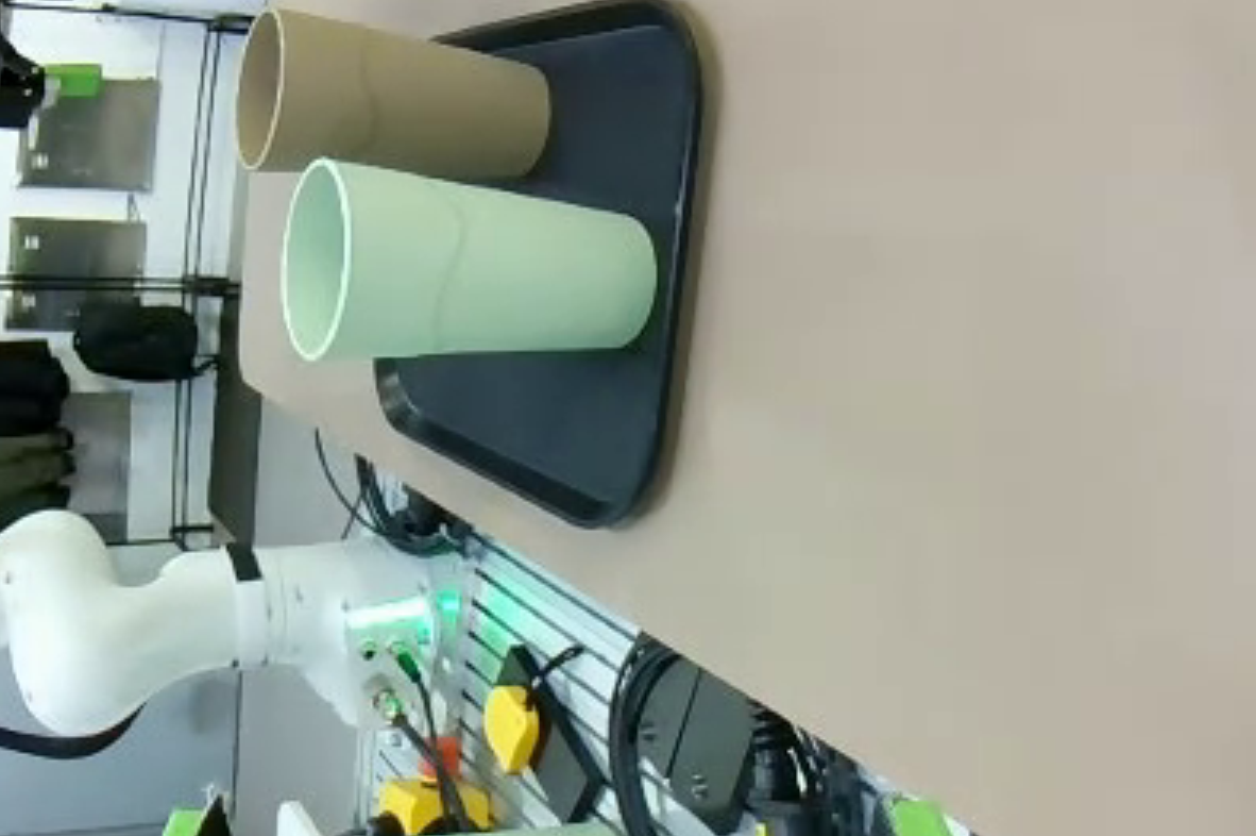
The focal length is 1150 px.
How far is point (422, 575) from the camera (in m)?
1.060
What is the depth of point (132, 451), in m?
4.559
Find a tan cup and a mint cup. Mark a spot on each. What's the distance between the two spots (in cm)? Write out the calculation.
Tan cup: at (339, 90), depth ≈ 54.4 cm
Mint cup: at (403, 266), depth ≈ 45.8 cm
Difference across the image ≈ 11.9 cm
Depth difference = 54.4 − 45.8 = 8.6 cm
Straight-line distance = √(difference across the image² + depth difference²) = √(11.9² + 8.6²) = 14.7 cm
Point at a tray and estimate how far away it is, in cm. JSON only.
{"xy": [565, 432], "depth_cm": 60.9}
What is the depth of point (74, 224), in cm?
405.6
